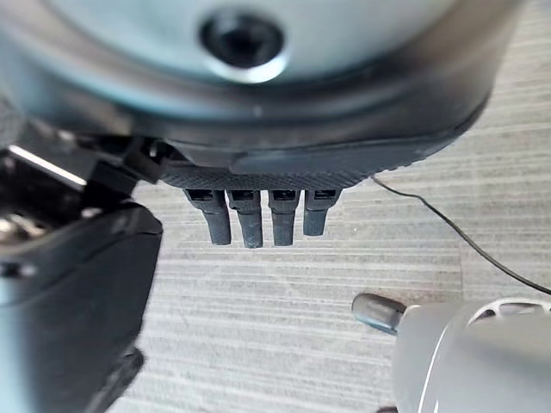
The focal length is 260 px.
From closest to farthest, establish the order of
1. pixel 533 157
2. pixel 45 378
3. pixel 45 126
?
pixel 45 126 → pixel 45 378 → pixel 533 157

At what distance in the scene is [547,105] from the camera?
0.56m

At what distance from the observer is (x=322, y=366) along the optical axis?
0.68m

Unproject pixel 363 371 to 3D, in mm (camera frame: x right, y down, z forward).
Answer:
(220, 387, 647)

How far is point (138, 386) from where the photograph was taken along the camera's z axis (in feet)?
3.10

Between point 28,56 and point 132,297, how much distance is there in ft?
0.20

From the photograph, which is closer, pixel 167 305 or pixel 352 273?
pixel 352 273

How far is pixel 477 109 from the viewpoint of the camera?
6.6 cm

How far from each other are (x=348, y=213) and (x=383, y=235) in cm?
10.2

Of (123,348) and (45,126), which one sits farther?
(123,348)

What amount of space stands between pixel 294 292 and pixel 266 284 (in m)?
0.09

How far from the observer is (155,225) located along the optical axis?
7.9cm

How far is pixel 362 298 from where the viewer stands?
0.65 meters

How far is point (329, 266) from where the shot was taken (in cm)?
69.6

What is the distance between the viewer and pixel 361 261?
0.67 m

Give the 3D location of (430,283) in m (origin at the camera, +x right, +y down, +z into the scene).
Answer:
(0.364, 0.160, 0.611)

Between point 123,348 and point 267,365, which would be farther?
point 267,365

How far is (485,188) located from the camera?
0.59 m

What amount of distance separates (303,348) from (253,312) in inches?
6.73

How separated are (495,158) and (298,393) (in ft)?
2.49

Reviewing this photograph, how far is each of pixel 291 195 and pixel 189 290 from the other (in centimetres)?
83.8

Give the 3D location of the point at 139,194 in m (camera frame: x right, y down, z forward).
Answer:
(-0.516, -0.079, 0.994)

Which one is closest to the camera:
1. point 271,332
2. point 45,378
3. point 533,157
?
point 45,378
